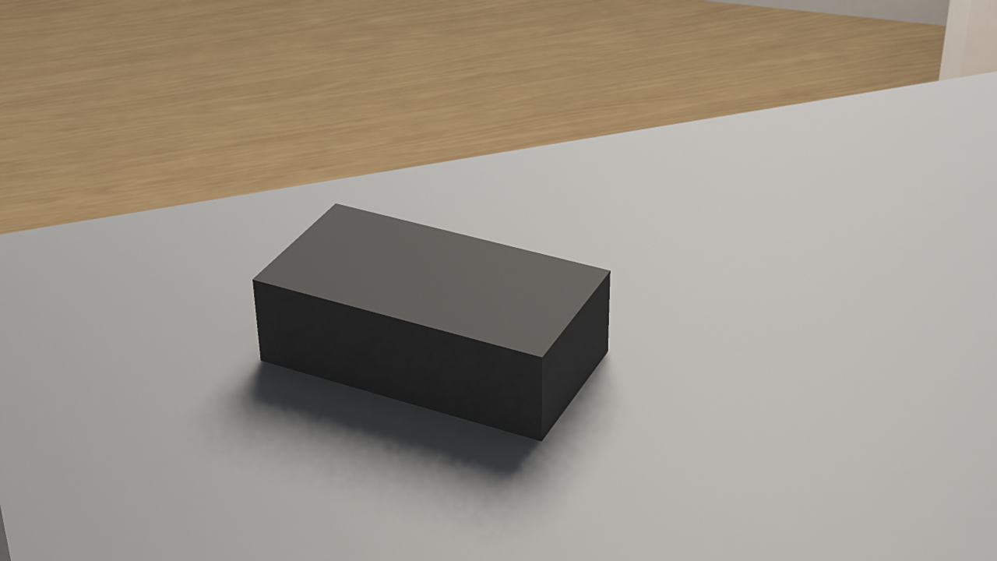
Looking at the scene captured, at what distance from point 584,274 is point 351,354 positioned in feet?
0.181

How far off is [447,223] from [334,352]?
0.243 ft

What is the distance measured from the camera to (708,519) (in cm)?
35.9

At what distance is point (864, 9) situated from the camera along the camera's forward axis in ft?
9.150

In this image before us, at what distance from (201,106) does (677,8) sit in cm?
79.0

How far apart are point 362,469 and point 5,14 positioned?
8.595ft

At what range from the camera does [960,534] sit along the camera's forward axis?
1.162 feet

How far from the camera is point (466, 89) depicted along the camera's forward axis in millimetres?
2595

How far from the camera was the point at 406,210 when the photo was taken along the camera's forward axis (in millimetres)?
464

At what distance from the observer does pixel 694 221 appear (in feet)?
1.501

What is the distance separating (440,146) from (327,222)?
204.2cm

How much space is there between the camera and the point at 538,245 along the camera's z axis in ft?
1.472

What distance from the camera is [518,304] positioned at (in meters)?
0.385

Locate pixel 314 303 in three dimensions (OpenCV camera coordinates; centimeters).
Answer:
(-4.1, 0.5, 39.0)

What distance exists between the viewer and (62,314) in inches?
16.69

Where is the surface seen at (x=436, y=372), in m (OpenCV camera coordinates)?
(-0.014, 0.020, 0.384)

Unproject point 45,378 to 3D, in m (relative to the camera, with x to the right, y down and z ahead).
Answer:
(-0.103, 0.022, 0.402)

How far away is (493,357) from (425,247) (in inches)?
1.66
